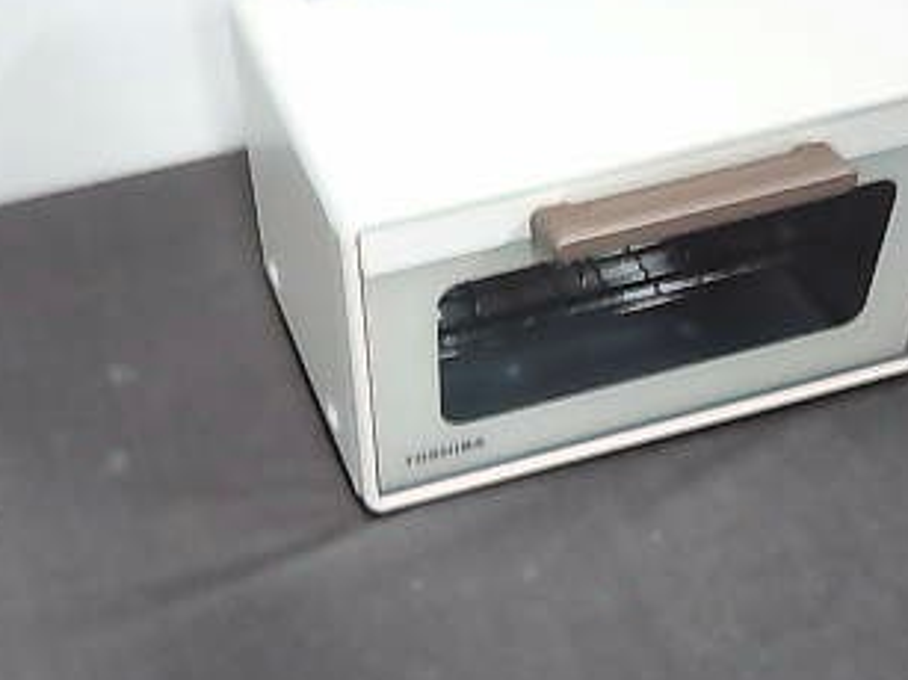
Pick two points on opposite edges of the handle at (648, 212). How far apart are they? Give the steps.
True size ≈ 13.4 cm
Edges: (536, 240), (847, 165)
Size in pixels = √((847 − 536)² + (240 − 165)²) = 320 px
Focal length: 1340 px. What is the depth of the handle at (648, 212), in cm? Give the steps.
Distance = focal length × true size ÷ size in pixels = 1340 × 13.4 ÷ 320 = 56.1 cm
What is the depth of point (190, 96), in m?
0.882
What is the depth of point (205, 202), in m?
0.877
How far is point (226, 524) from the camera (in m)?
0.692
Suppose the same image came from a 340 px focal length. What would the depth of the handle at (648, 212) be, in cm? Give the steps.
Distance = focal length × true size ÷ size in pixels = 340 × 13.4 ÷ 320 = 14.2 cm
